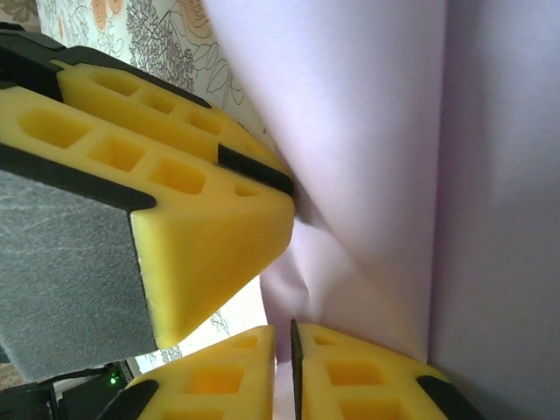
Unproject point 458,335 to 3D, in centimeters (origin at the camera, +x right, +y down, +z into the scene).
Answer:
(3.3, 2.3, 6.3)

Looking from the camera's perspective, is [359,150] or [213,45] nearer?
[359,150]

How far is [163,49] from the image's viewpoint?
0.481ft

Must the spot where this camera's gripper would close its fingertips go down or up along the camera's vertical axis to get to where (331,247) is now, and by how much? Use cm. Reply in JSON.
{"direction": "up", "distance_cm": 2.6}

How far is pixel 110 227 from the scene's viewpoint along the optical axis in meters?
0.054

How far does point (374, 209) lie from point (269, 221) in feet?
0.075

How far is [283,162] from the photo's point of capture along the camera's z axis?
93 millimetres

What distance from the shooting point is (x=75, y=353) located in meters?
0.069

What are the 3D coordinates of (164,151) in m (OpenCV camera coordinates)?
(-0.024, -0.012, 0.070)

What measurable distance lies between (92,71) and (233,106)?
0.041m

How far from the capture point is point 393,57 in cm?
5.8

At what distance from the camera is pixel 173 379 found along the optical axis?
0.063 m

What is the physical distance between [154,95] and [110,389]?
406 millimetres

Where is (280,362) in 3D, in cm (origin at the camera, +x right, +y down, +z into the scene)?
(-0.1, 5.1, 11.3)

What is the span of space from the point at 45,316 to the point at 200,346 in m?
0.126

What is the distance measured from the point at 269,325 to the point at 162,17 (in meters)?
0.131

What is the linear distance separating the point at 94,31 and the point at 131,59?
0.288 feet

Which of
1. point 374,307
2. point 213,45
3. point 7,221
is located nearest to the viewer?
point 7,221

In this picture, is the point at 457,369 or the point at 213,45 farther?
the point at 213,45

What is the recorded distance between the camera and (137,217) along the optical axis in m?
0.053

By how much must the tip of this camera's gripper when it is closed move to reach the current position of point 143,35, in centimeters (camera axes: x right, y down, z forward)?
(-6.8, -11.9, 6.8)

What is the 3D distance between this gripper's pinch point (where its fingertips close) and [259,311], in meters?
0.029

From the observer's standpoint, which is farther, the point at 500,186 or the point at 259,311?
the point at 259,311

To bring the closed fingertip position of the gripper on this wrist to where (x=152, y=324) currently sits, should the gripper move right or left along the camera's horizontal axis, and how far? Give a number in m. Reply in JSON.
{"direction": "left", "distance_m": 0.026}

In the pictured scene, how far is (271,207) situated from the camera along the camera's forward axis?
0.247ft

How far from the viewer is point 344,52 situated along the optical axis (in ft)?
0.210

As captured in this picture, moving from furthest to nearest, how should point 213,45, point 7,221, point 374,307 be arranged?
1. point 213,45
2. point 374,307
3. point 7,221
